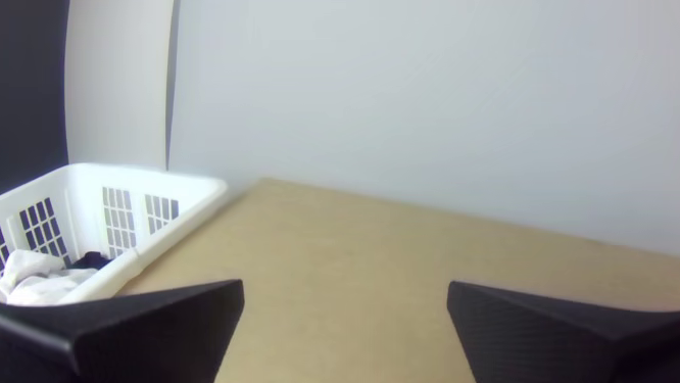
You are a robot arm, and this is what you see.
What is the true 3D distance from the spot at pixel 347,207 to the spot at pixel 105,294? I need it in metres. 0.326
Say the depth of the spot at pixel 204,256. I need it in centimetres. 32.9
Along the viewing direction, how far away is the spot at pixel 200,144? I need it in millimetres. 875
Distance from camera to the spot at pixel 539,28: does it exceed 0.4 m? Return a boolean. True
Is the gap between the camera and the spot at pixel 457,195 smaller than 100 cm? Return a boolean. True
